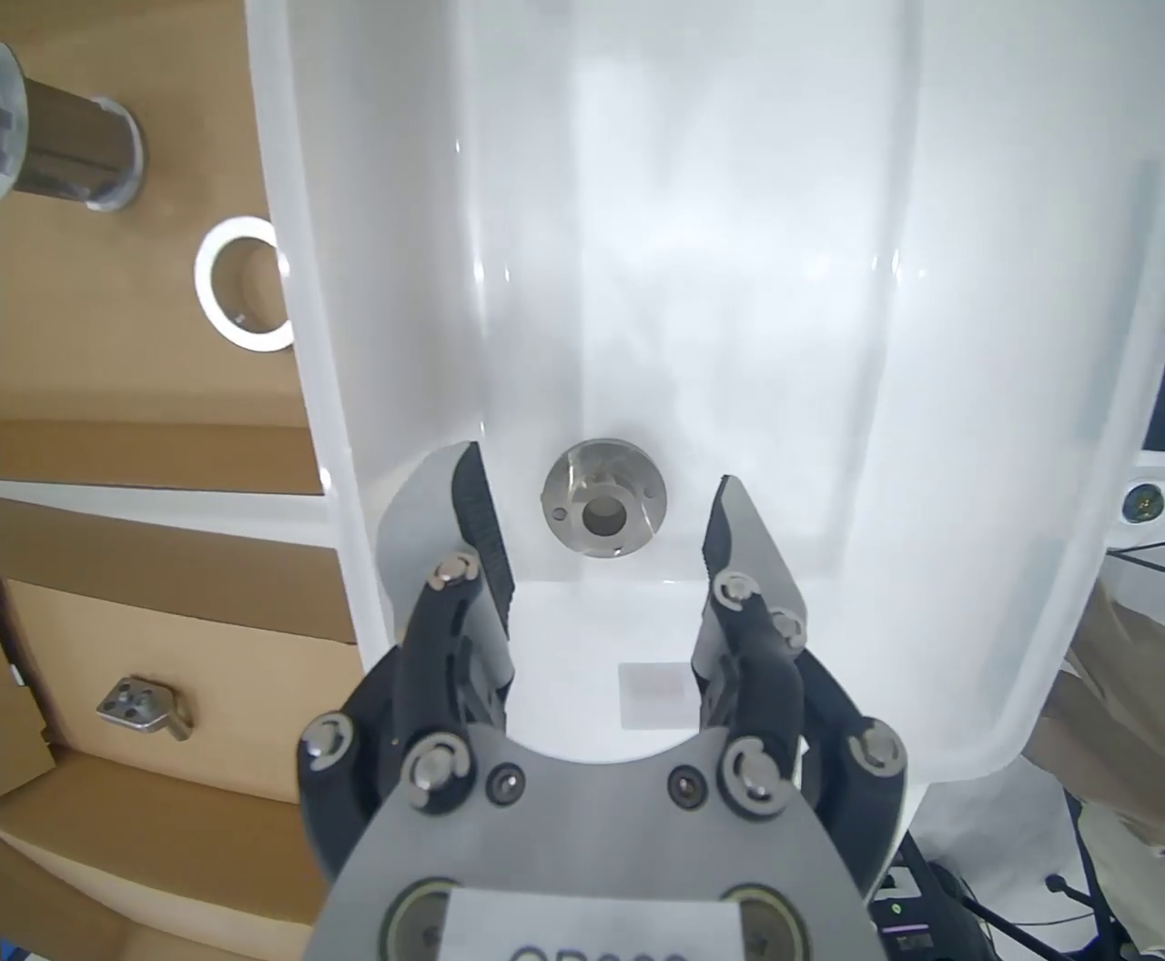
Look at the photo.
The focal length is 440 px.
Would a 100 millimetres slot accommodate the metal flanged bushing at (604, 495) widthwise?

yes

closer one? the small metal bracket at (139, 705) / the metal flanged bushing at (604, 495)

The metal flanged bushing, it seems.

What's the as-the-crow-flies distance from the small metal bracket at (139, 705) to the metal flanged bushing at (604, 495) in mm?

roughly 292 millimetres

